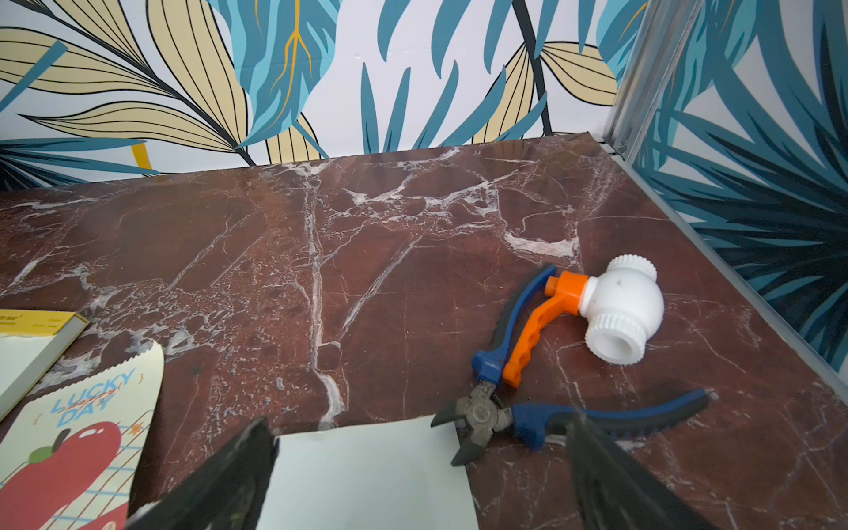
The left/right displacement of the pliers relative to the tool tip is six centimetres right.
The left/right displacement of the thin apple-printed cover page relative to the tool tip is twenty-one centimetres left.
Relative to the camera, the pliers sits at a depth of sixteen centimetres.
